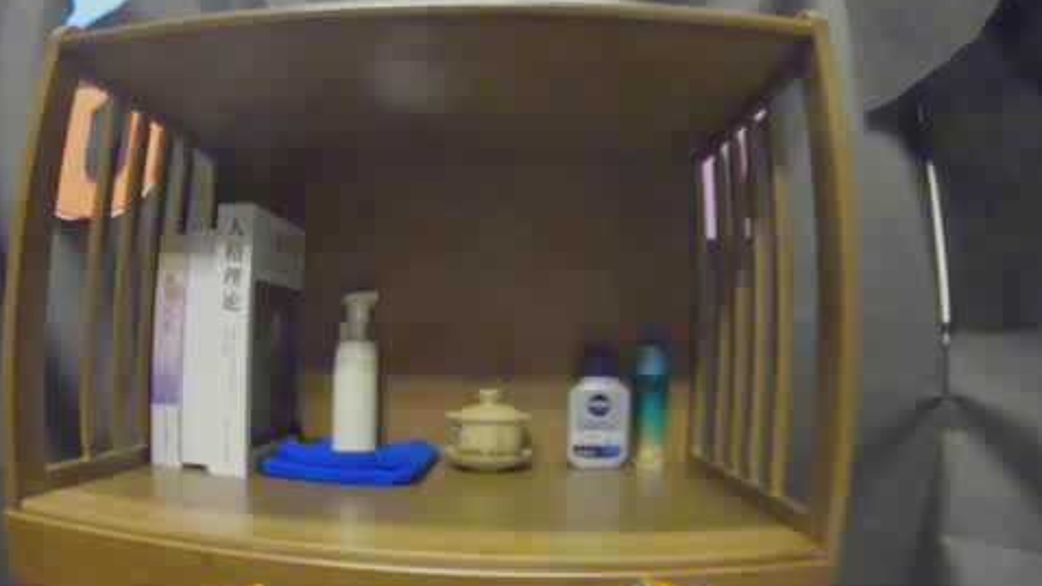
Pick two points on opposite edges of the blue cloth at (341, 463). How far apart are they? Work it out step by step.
Real size ≈ 15.4 cm
Edge pixels: (260, 465), (434, 461)
Apparent size = √((434 - 260)² + (465 - 461)²) = 174 px
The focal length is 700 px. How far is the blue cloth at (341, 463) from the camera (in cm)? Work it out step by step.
Distance from the camera = focal length × real size / apparent size = 700 × 15.4 / 174 = 62.0 cm
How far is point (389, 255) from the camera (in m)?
0.75
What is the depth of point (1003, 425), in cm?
72.3
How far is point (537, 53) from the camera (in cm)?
48.0
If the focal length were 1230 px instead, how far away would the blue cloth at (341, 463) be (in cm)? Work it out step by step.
Distance from the camera = focal length × real size / apparent size = 1230 × 15.4 / 174 = 108.9 cm
